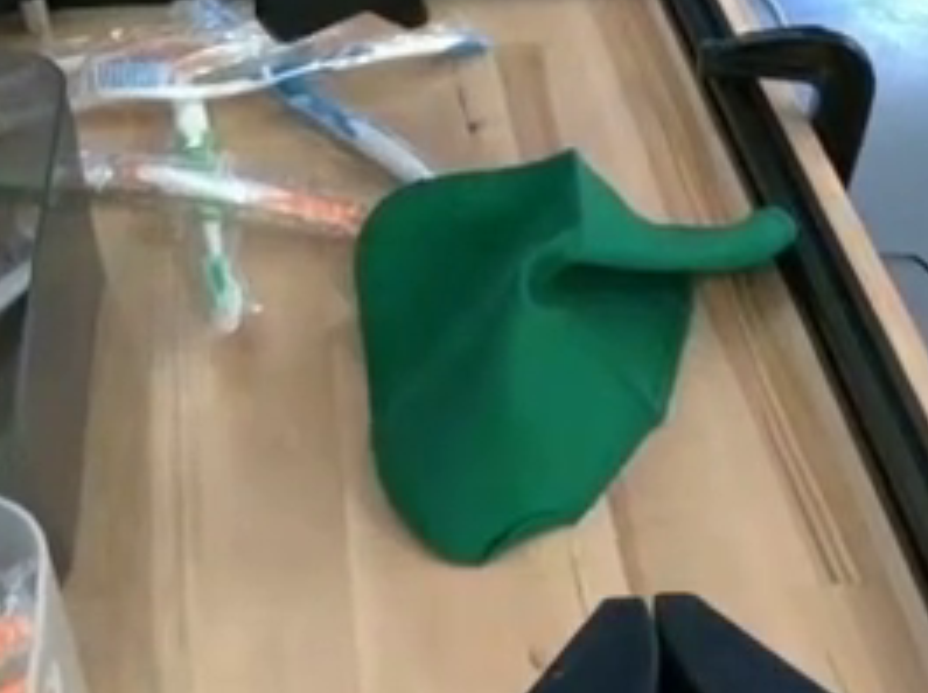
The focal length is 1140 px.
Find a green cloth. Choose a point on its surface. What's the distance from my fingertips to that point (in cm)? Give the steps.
Where the fingertips would meet: pixel (670, 633), depth ≈ 10.9 cm
Green cloth: pixel (523, 285), depth ≈ 37.3 cm
Forward = object depth - fingertip depth = 37.3 - 10.9 = 26.4 cm
Right of the fingertips ≈ -2.2 cm
Down from the fingertips ≈ -7.0 cm
Straight-line distance = √(forward² + right² + down²) = √(26.4² + (-2.2)² + (-7.0)²) = 27.4 cm
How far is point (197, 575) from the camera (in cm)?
36.2
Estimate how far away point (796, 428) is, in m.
0.418
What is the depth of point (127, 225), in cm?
46.0
